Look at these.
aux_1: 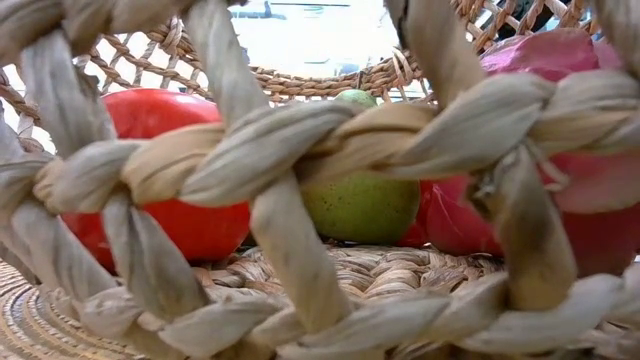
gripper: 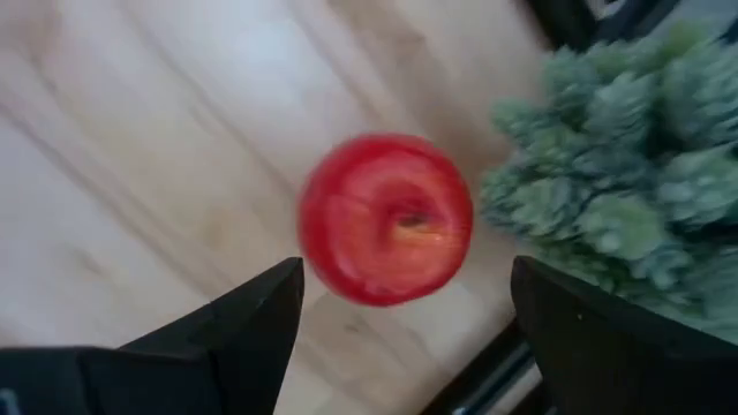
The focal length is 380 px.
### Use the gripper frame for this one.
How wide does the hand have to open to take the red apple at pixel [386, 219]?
75 millimeters

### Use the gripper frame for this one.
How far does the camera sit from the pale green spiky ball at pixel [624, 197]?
122 millimeters

